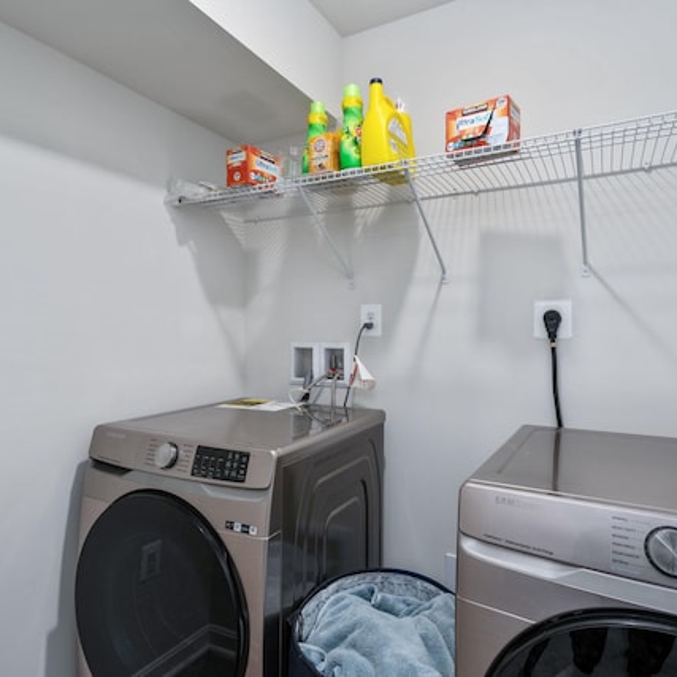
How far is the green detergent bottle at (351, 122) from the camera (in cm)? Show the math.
Opposite edges: (353, 83), (350, 169)
True span ≈ 28.1 cm
Span in pixels = √((353 − 350)² + (169 − 83)²) = 86 px
Focal length ≈ 450 px
Distance = focal length × true span ÷ span in pixels = 450 × 28.1 ÷ 86 = 147.0 cm
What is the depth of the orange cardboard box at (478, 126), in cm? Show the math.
Opposite edges: (444, 128), (520, 118)
True span ≈ 21.0 cm
Span in pixels = √((520 − 444)² + (128 − 118)²) = 77 px
Distance = focal length × true span ÷ span in pixels = 450 × 21.0 ÷ 77 = 122.7 cm
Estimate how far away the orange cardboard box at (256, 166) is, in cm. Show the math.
Opposite edges: (225, 166), (280, 166)
True span ≈ 19.9 cm
Span in pixels = 280 − 225 = 55 px
Distance = focal length × true span ÷ span in pixels = 450 × 19.9 ÷ 55 = 162.8 cm
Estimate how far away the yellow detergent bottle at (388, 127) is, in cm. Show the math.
Opposite edges: (377, 77), (386, 165)
True span ≈ 27.6 cm
Span in pixels = √((386 − 377)² + (165 − 77)²) = 88 px
Distance = focal length × true span ÷ span in pixels = 450 × 27.6 ÷ 88 = 141.1 cm
